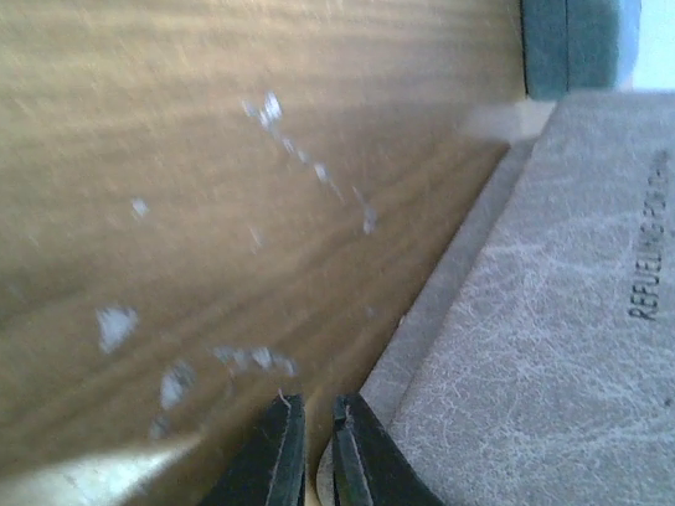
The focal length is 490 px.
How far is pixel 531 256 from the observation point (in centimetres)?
12.9

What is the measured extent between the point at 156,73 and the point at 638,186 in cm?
12.6

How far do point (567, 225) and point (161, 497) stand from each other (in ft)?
0.380

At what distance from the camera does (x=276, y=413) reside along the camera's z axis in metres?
0.082

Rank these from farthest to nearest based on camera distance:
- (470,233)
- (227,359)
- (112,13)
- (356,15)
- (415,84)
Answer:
(470,233) > (415,84) > (356,15) > (227,359) > (112,13)

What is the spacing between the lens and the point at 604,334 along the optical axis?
0.104m

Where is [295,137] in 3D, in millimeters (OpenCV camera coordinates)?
(-8, -22, 93)

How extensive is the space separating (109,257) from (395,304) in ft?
0.268

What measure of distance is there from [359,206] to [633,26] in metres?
0.172

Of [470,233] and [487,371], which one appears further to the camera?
[470,233]

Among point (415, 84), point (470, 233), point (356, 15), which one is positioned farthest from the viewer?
point (470, 233)

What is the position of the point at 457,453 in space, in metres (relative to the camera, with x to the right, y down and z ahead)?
(0.023, 0.038, 0.094)

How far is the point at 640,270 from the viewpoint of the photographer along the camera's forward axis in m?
0.113

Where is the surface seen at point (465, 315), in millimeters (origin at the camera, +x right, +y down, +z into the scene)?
(31, 15, 121)

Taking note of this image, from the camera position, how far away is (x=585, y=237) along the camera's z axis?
0.127 metres

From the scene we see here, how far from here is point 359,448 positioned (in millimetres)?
70

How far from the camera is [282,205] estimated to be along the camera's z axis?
9.2 cm

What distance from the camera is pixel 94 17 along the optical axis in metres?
0.060

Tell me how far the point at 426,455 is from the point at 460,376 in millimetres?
20

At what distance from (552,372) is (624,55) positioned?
15.3cm

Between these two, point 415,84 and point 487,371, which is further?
point 415,84

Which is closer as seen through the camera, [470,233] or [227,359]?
[227,359]

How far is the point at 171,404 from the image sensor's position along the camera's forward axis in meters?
0.075
